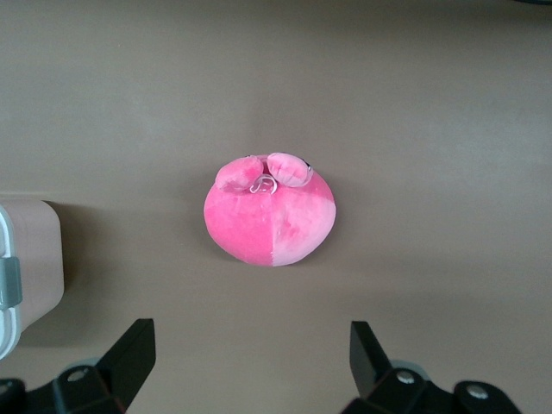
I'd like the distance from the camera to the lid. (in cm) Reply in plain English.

Around 42.5 cm.

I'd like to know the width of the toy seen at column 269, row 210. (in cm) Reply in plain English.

It's about 18.5 cm across.

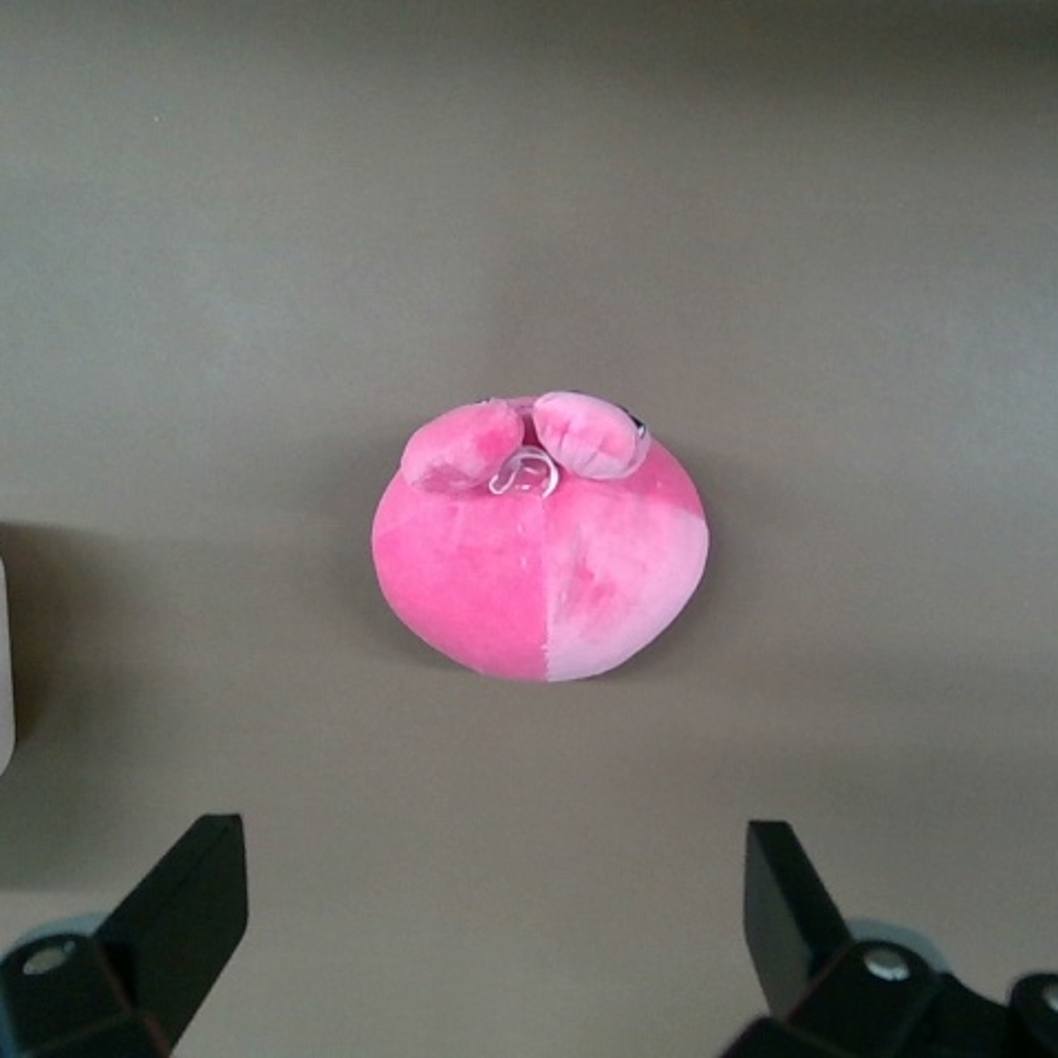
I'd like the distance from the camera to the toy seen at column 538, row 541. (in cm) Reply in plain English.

Around 41.9 cm.

